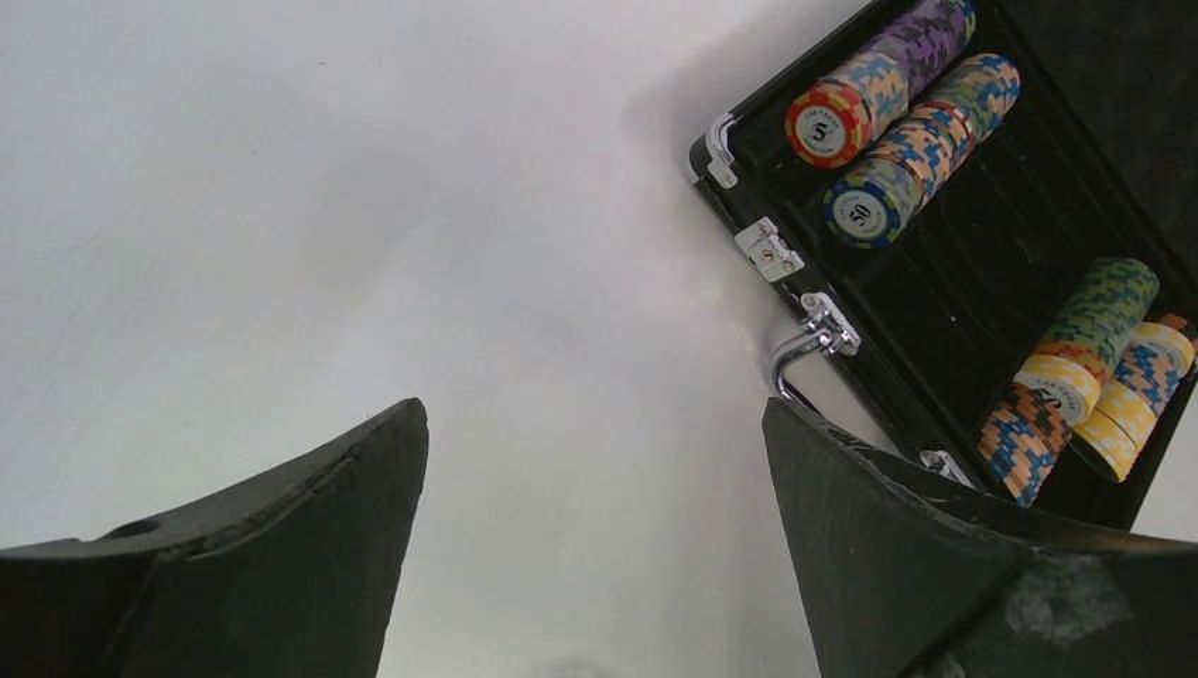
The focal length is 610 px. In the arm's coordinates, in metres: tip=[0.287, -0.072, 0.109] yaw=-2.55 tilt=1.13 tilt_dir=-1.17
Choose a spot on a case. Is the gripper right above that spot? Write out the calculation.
Case: at (930, 311)
Spot straight below the gripper: (502, 436)
Offset right in the picture ≈ 0.228 m
Offset up in the picture ≈ 0.070 m
Picture right, in the arm's axes = (cos(yaw), sin(yaw)) = (cos(-2.55), sin(-2.55)) = (-0.830, -0.558)
Picture up, in the arm's axes = (-sin(yaw), cos(yaw)) = (0.558, -0.830)
Move = offset right × picture right + offset up × picture up = 0.228 × (-0.830, -0.558) + 0.070 × (0.558, -0.830) = (-0.150, -0.185) m
New position = tip + move = (0.287, -0.072) + (-0.150, -0.185) = (0.137, -0.257) m
Distance to move = √((-0.150)² + (-0.185)²) = 0.238 m
Lined up (within 0.02 m)? 0.238 ≥ 0.02, so no
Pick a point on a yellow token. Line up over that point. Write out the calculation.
Yellow token: at (1050, 375)
Spot straight below the gripper: (502, 436)
Offset right in the picture ≈ 0.275 m
Offset up in the picture ≈ 0.033 m
Picture right, in the arm's axes = (cos(yaw), sin(yaw)) = (cos(-2.55), sin(-2.55)) = (-0.830, -0.558)
Picture up, in the arm's axes = (-sin(yaw), cos(yaw)) = (0.558, -0.830)
Move = offset right × picture right + offset up × picture up = 0.275 × (-0.830, -0.558) + 0.033 × (0.558, -0.830) = (-0.210, -0.181) m
New position = tip + move = (0.287, -0.072) + (-0.210, -0.181) = (0.077, -0.253) m
Distance to move = √((-0.210)² + (-0.181)²) = 0.277 m
Lined up before the move (within 0.02 m)? 0.277 ≥ 0.02, so no
